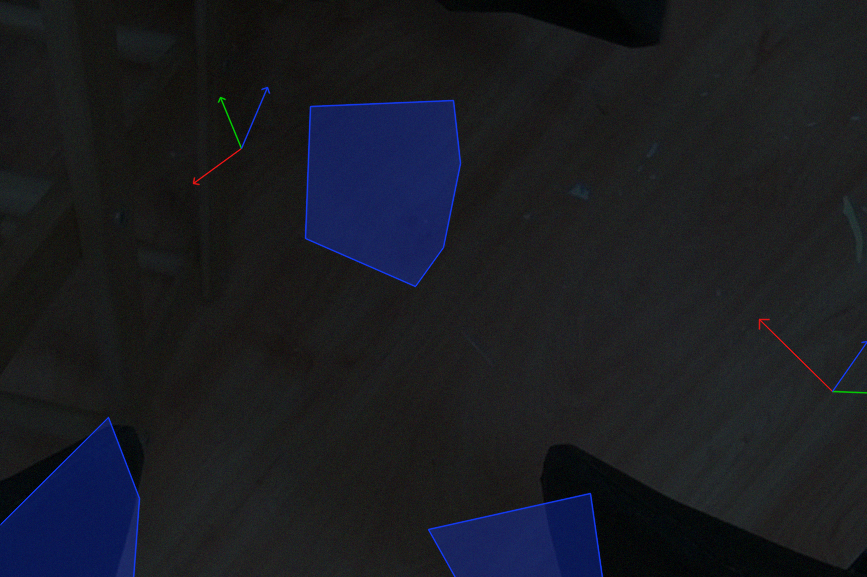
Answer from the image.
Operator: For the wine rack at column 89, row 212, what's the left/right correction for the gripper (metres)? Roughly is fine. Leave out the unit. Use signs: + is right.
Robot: -0.07
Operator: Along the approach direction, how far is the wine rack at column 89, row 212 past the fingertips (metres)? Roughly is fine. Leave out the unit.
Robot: 0.07
